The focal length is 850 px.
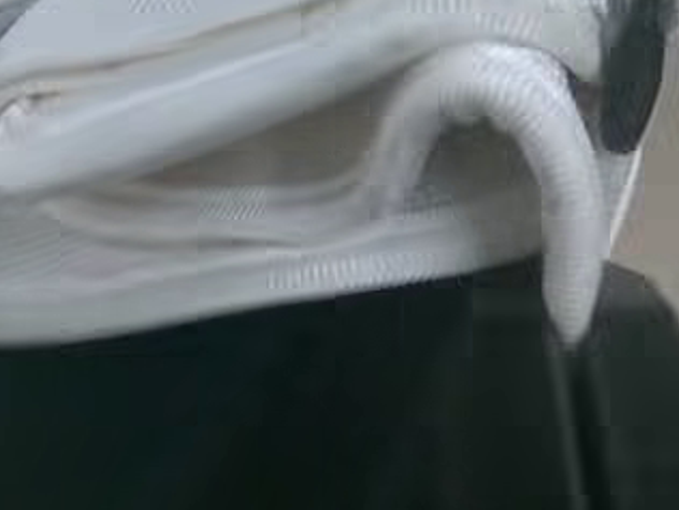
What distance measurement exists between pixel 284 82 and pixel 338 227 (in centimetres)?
1.6

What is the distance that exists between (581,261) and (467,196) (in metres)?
0.016

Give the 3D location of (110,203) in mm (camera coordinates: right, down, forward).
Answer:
(-29, -7, 114)

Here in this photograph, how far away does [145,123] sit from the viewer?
0.100 m

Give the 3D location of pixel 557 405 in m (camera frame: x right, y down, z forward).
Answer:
(0.017, 0.012, 0.064)

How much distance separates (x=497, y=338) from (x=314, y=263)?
1.16 inches

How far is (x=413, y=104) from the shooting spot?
0.080 metres

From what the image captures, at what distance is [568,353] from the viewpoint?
69 millimetres

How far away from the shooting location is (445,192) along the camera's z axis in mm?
85

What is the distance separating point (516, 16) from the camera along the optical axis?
79 millimetres

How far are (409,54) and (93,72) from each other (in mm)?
48

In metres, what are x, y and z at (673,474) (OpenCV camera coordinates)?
(0.024, 0.016, 0.058)

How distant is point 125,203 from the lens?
0.113 meters

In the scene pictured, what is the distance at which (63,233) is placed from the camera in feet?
0.389

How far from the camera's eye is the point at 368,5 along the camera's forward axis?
0.285ft

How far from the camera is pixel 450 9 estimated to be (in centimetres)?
8.1

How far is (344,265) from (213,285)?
0.019 metres

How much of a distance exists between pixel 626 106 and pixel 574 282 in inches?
1.02
